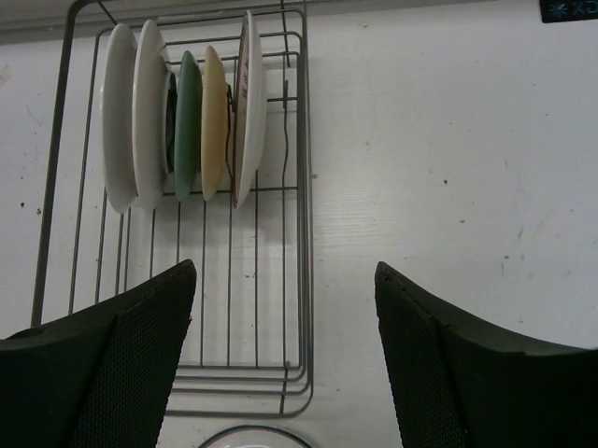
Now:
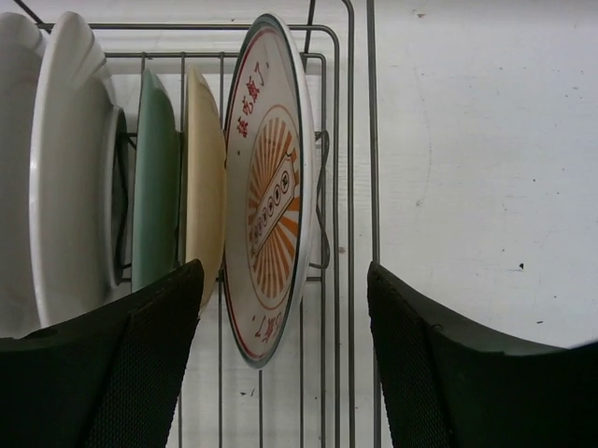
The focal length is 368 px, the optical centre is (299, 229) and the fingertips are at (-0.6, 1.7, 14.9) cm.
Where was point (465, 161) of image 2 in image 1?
[400, 114]
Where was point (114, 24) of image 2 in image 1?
[171, 24]
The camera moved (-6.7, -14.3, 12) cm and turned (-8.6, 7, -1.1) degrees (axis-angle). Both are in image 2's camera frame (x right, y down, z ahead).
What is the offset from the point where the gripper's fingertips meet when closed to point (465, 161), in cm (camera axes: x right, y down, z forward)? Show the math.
In image 1: (400, 114)
Lens distortion: small
Corrected for the turn = (400, 114) rotated by (8.6, -7, 1.1) degrees = (360, 56)
Disparity in x = 360 − 465 = -105 px
Pixels from centre = 360 − 299 = 61 px
Depth = (focal length × move right − pixels from centre × move ahead) / disparity = (368 × (-6.7) − 61 × 12) / (-105) = (-2465.6 − 732) / (-105) = -3197.6 / (-105) = 30.5 cm
Right of the camera ≈ 13.9 cm
Down from the camera ≈ -5.8 cm
Offset = (right, down, depth) − fingertips = (13.9, -5.8, 30.5) − (-0.6, 1.7, 14.9) = (14.5, -7.5, 15.6) cm
Is that point where the fingertips would close? no
